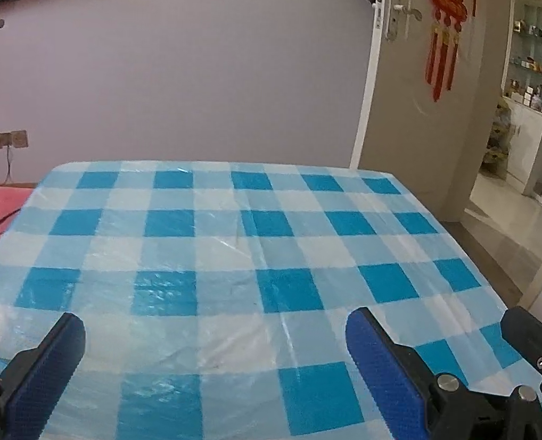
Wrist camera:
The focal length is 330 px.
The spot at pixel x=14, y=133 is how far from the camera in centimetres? 123.9 cm
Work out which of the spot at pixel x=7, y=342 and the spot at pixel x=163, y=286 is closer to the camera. the spot at pixel x=7, y=342
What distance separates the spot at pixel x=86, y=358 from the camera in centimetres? 20.2 cm
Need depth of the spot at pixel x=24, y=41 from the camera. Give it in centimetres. 101.9 cm
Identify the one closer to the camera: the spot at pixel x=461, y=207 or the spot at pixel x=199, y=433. the spot at pixel x=199, y=433
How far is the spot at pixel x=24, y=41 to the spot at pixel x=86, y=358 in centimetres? 158.1 cm
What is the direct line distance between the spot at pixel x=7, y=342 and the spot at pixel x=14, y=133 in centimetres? 160.3 cm
